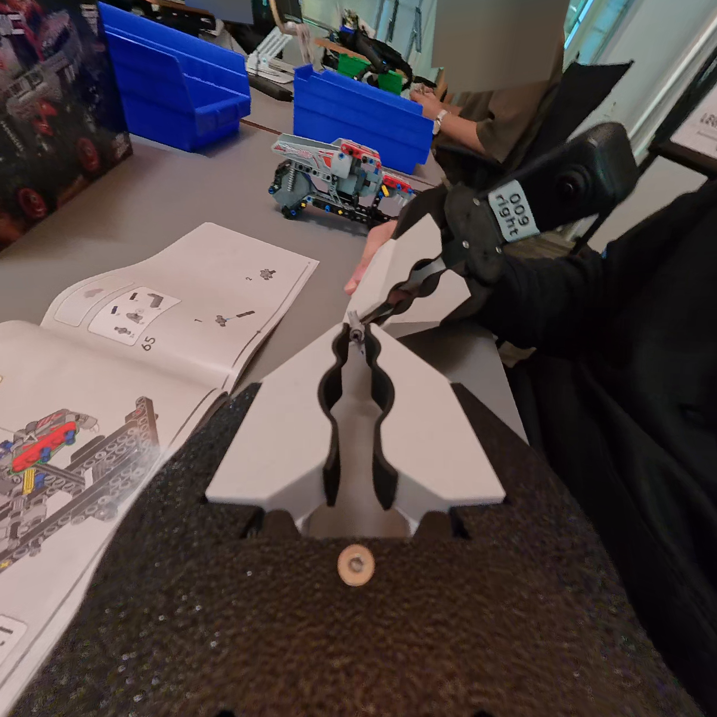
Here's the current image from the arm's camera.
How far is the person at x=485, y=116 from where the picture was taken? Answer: 95.9 cm.
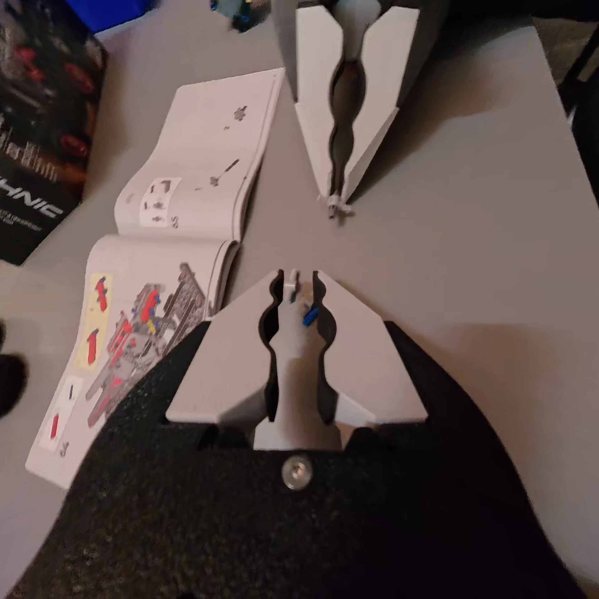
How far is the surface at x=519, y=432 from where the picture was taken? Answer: 12.4 cm.
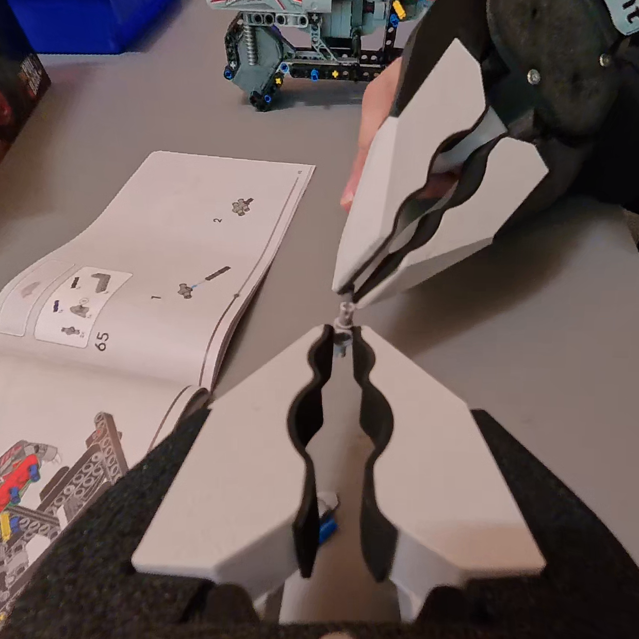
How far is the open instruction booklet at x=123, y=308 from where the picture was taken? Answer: 22.1 cm.
